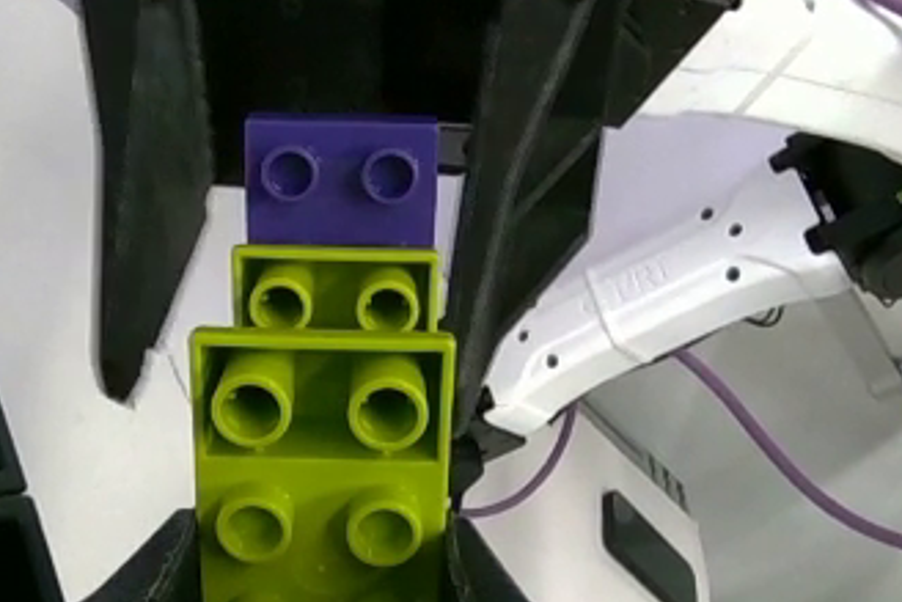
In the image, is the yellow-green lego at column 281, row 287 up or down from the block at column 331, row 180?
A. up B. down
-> B
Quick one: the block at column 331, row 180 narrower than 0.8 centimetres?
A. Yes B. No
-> B
